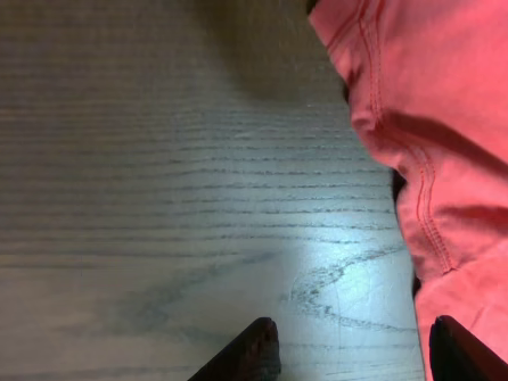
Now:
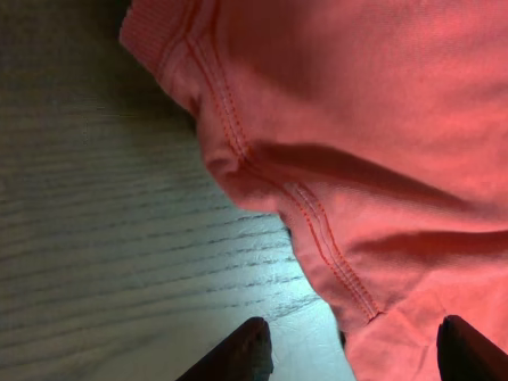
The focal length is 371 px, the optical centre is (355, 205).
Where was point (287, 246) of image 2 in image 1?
[389, 199]
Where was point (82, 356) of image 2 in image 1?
[220, 260]
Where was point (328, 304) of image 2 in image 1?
[411, 254]
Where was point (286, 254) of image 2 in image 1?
[386, 206]
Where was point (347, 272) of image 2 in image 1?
[433, 230]
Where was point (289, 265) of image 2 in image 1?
[386, 216]
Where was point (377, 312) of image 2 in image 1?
[451, 267]
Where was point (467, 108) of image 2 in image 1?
out of view
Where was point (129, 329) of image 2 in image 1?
[257, 245]
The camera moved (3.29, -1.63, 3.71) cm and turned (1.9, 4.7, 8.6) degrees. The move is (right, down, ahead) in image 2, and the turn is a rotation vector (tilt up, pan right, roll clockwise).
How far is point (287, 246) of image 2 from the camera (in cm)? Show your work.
Same point in image 1: (389, 199)
Lens distortion: small
Without the rotation = (389, 199) rotated by (-1.9, -4.7, -8.6) degrees = (358, 209)
Disparity in x = 358 - 287 = 71 px
Pixels from centre = 358 - 355 = 3 px
Depth = (focal length × move right - pixels from centre × move ahead) / disparity = (371 × 3.29 - 3 × 3.71) / 71 = (1220.59 - 11.13) / 71 = 1209.46 / 71 = 17.0 cm
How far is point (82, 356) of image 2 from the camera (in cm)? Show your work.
Same point in image 1: (220, 260)
Lens distortion: small
Without the rotation = (220, 260) rotated by (-1.9, -4.7, -8.6) degrees = (195, 297)
Disparity in x = 195 - 82 = 113 px
Pixels from centre = 195 - 355 = -160 px
Depth = (focal length × move right - pixels from centre × move ahead) / disparity = (371 × 3.29 - (-160) × 3.71) / 113 = (1220.59 - (-593.6)) / 113 = 1814.19 / 113 = 16.1 cm
